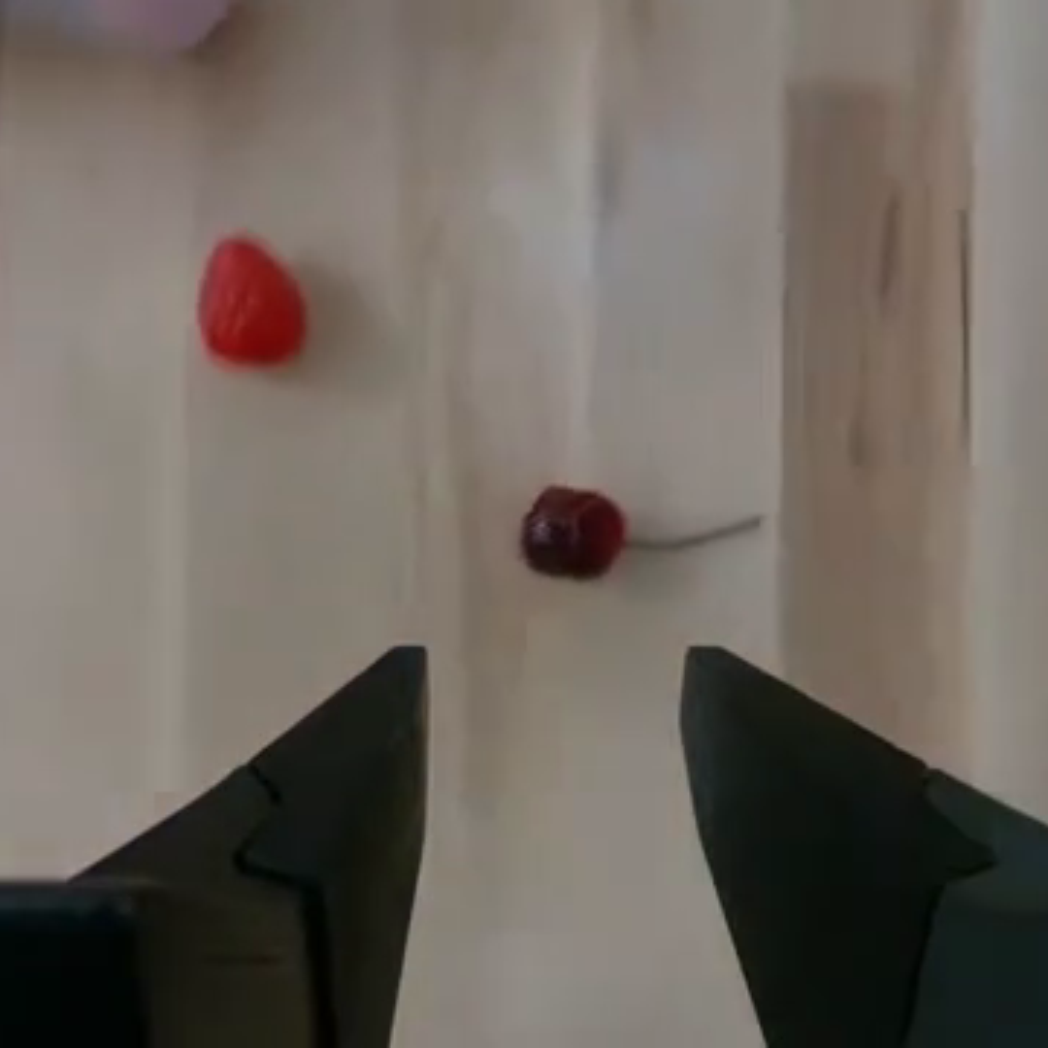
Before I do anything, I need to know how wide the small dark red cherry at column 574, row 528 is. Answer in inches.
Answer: 0.8 inches.
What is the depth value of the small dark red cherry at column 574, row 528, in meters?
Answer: 0.195 meters.
